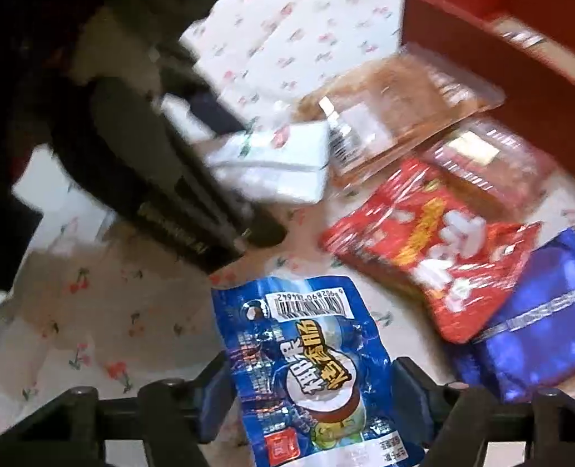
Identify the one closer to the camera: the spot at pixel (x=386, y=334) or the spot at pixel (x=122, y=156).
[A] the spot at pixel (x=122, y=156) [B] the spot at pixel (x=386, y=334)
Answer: A
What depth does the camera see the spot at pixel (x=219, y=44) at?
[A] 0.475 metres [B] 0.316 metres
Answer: B
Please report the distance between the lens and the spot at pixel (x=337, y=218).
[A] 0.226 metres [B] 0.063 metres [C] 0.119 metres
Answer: A
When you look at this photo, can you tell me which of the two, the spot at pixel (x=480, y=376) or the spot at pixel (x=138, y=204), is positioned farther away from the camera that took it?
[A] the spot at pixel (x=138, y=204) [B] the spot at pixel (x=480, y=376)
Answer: B
